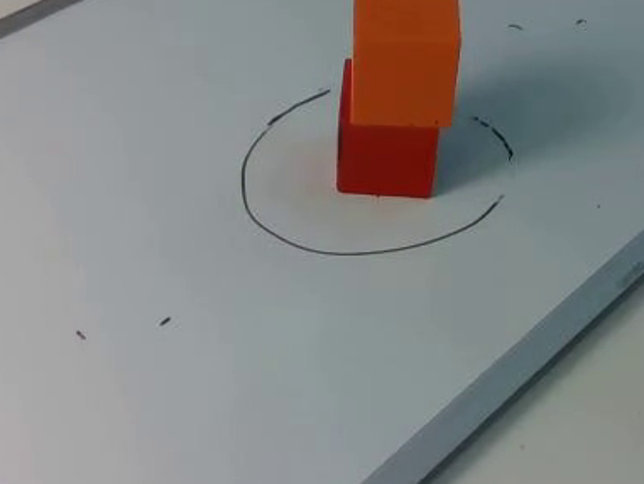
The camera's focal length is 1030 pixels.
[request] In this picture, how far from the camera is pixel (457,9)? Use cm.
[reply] 48.7 cm
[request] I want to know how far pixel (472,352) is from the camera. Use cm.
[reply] 47.6 cm
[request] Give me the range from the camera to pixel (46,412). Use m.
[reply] 0.461 m
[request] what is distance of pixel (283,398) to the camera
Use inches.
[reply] 18.2 in
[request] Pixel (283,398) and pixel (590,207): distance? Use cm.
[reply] 19.8 cm
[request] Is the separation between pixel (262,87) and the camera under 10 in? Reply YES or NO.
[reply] NO
